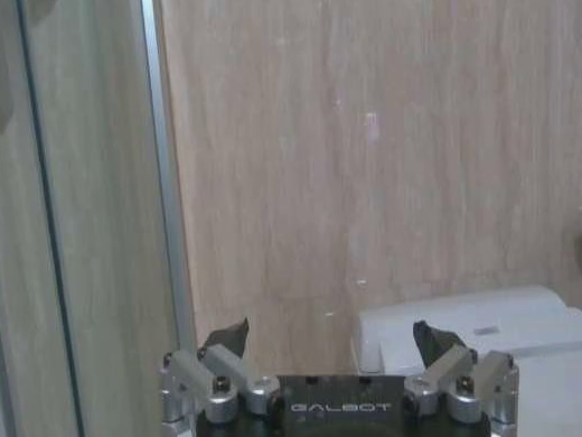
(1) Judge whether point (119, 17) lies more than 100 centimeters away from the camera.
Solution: No
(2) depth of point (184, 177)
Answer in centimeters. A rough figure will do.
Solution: Close to 86 centimeters.
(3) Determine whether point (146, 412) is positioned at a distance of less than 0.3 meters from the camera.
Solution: No
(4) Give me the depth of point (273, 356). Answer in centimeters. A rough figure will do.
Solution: I'd say 89 centimeters.
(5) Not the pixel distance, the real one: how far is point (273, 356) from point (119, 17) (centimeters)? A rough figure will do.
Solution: approx 65 centimeters
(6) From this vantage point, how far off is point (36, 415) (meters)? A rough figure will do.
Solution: Point (36, 415) sits about 0.82 meters away.
